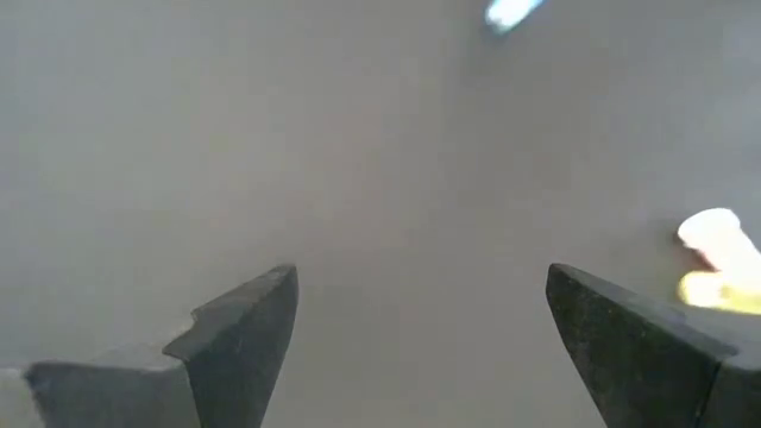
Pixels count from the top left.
teleop check: sideways distance from claw to the yellow bottle at [723, 290], in mm? Return JSON. Count right as positive.
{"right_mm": 203}
In the approach direction, what's the distance between the fingertips and the yellow bottle at [723, 290], in mm? Return JSON.
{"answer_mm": 114}
